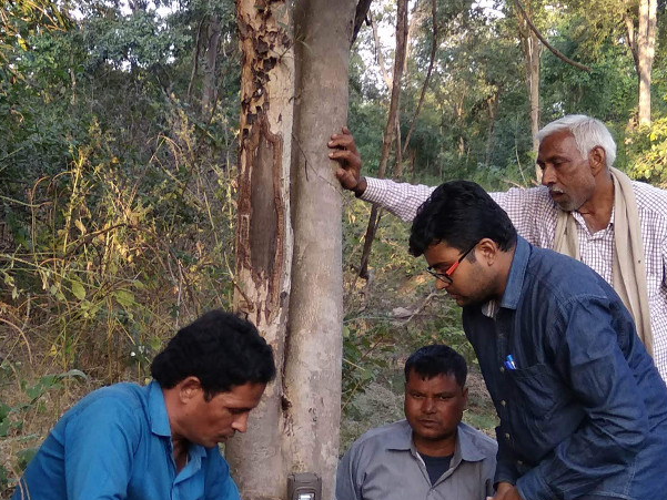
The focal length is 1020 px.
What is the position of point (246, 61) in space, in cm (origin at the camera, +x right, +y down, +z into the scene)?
(-27, -58, 320)

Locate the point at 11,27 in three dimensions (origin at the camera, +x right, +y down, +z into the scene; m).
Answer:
(-1.69, -1.16, 5.37)

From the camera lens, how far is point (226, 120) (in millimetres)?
5594

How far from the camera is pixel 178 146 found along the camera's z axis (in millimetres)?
5117

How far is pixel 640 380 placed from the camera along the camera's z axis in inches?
108

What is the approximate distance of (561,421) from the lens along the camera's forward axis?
2632 millimetres

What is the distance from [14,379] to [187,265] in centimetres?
94

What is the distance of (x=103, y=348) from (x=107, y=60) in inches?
400

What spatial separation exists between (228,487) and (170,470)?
10.2 inches

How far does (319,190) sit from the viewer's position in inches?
128

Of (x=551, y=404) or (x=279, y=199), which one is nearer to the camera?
(x=551, y=404)

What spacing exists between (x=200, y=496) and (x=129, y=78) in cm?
1163

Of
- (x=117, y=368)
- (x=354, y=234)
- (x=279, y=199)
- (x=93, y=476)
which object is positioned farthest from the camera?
(x=354, y=234)

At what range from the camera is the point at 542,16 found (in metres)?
24.2

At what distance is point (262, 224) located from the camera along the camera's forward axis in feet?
10.3

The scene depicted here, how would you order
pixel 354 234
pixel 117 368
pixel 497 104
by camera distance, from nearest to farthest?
pixel 117 368
pixel 354 234
pixel 497 104

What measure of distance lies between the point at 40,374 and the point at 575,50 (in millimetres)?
25992

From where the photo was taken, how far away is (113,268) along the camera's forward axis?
455 cm

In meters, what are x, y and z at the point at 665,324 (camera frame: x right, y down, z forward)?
(1.03, 0.24, 3.25)

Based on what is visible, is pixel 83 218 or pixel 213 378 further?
pixel 83 218

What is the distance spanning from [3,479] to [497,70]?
27.3 metres

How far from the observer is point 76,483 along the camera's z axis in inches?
96.6

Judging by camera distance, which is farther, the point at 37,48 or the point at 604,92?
the point at 604,92
